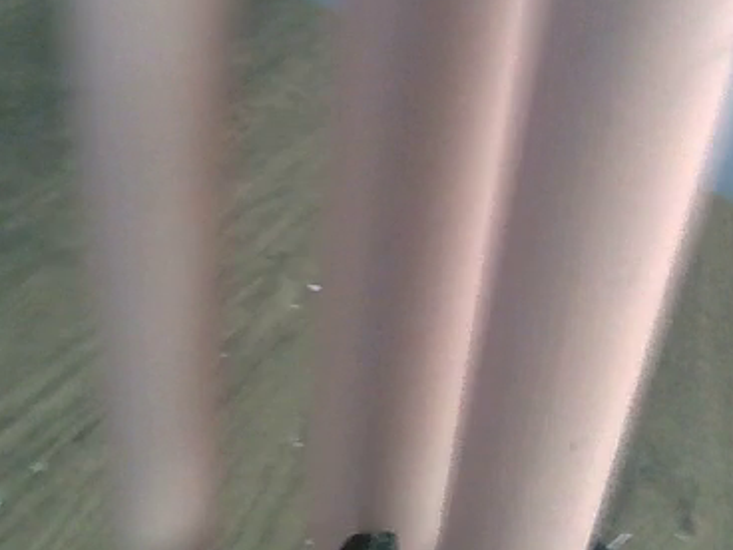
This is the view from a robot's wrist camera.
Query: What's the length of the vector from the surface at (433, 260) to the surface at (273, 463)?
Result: Straight line: 0.26 m.
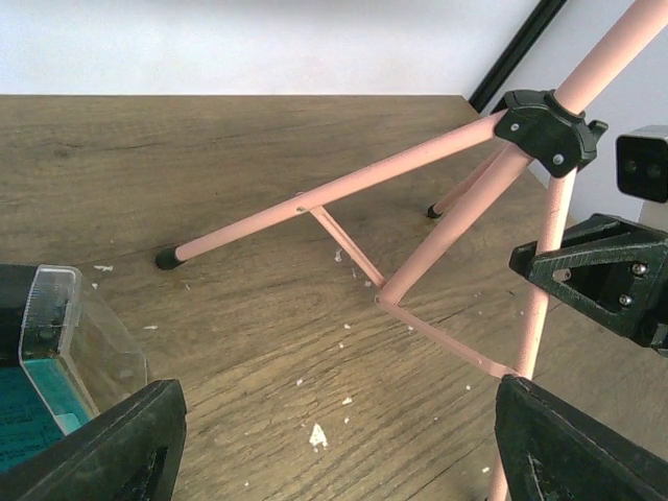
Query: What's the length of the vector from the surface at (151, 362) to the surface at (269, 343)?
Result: Straight line: 0.10 m.
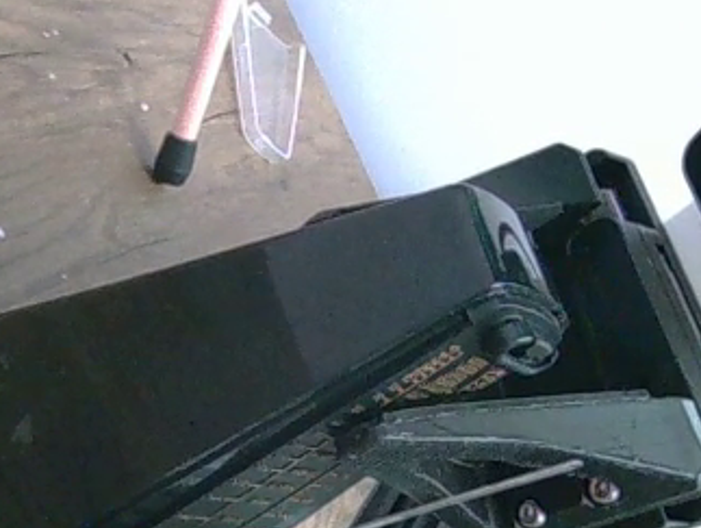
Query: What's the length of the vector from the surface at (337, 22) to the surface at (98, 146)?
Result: Straight line: 0.40 m.
